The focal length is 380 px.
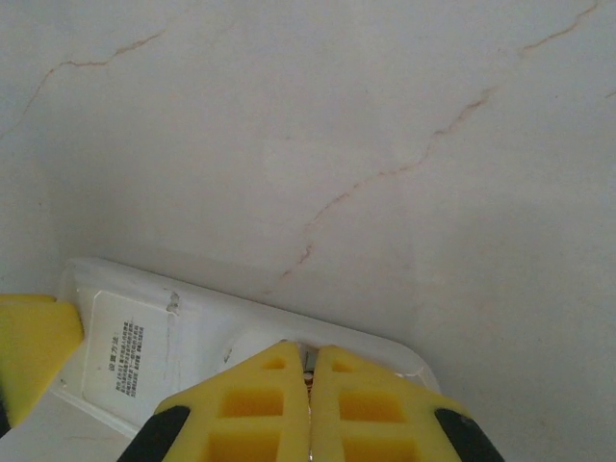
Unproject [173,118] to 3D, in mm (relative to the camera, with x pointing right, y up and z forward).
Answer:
(-50, 43, 143)

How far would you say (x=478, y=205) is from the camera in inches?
3.84

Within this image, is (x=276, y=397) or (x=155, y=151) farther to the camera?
(x=155, y=151)

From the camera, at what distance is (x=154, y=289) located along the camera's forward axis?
0.12m

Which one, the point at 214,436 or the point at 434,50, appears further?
the point at 434,50

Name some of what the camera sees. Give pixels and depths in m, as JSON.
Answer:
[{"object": "remote control", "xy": [193, 312], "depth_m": 0.113}, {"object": "thin dark-grey battery", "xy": [310, 362], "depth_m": 0.081}]

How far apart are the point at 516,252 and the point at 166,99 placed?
0.13 meters

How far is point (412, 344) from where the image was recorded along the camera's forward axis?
0.10 m

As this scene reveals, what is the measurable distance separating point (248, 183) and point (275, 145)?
16 mm

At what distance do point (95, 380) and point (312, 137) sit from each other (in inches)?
4.44

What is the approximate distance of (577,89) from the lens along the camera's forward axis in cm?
8.9

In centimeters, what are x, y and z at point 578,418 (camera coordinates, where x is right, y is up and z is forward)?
(6.3, -4.3, 8.7)

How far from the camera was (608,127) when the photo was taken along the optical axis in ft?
0.28

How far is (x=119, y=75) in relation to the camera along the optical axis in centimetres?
15.7

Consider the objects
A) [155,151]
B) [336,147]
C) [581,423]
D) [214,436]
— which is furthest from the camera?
[155,151]

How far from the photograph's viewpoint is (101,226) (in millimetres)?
158

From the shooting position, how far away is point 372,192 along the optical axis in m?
0.11
